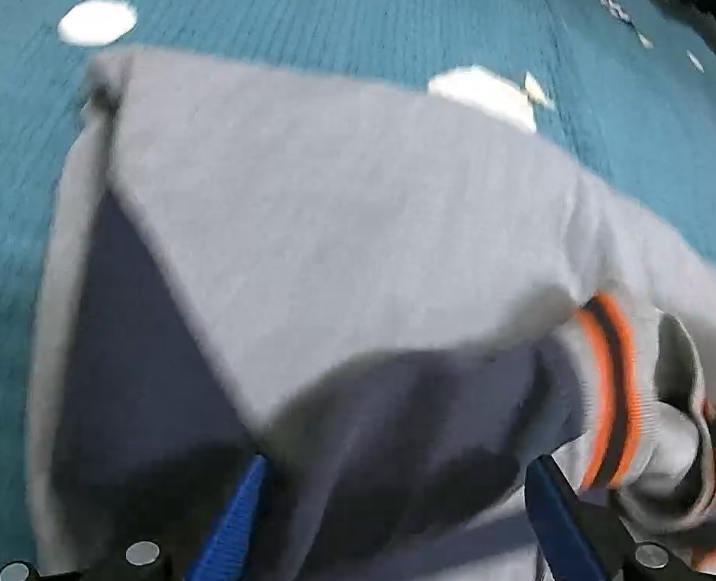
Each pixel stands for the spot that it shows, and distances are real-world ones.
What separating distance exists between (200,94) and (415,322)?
11.4 cm

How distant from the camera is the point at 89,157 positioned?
166 mm

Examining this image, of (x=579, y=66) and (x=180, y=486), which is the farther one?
(x=579, y=66)

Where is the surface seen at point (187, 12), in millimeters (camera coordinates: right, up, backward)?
(-97, 157, -218)

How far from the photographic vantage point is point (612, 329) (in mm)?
163

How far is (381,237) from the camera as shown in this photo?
0.169 m

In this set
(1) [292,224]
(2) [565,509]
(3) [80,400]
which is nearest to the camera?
(2) [565,509]

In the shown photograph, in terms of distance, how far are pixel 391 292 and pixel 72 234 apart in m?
0.122

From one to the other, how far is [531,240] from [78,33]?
250 mm

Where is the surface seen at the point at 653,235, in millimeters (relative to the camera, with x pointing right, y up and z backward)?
(183, 39, -254)

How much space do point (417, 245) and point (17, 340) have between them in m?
0.152

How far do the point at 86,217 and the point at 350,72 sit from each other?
0.521 feet

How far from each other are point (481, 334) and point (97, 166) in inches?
6.59

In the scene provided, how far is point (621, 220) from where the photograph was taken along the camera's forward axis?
23.5 centimetres

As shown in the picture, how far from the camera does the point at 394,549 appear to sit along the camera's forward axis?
129mm

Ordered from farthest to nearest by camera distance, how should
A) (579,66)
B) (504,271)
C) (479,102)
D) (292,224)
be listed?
(579,66), (479,102), (504,271), (292,224)

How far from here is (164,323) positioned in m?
0.134

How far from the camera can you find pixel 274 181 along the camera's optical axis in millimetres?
160

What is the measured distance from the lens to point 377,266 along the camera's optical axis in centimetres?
16.5

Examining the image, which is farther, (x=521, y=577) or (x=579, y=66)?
(x=579, y=66)

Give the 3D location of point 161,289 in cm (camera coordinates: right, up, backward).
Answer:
(-6.1, 0.1, -13.7)

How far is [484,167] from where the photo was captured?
19.8cm

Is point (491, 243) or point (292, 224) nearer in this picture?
point (292, 224)
